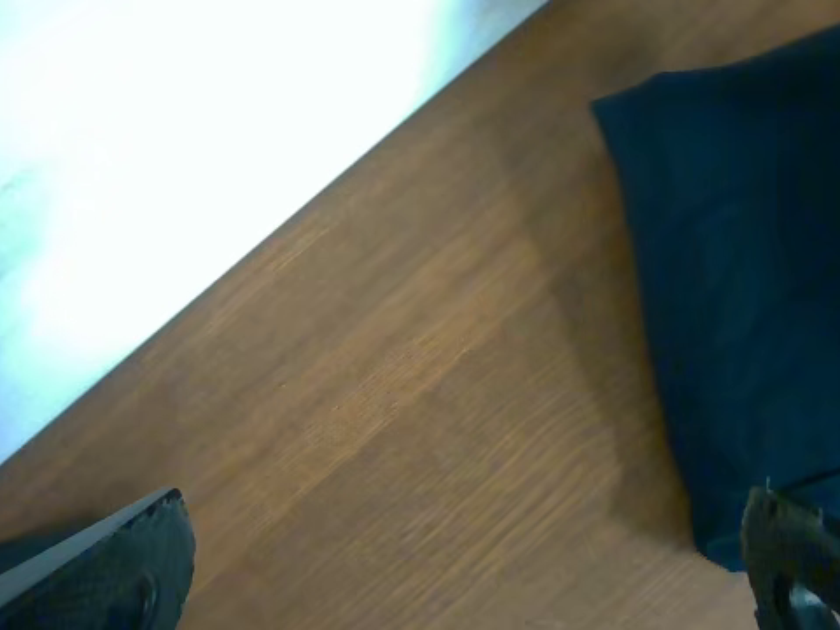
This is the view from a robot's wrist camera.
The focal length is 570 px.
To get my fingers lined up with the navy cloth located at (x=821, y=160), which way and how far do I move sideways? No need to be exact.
Right by 199 mm.

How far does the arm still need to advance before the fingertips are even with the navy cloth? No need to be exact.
Approximately 256 mm.

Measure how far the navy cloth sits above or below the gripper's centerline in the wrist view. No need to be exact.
Up by 11 mm.

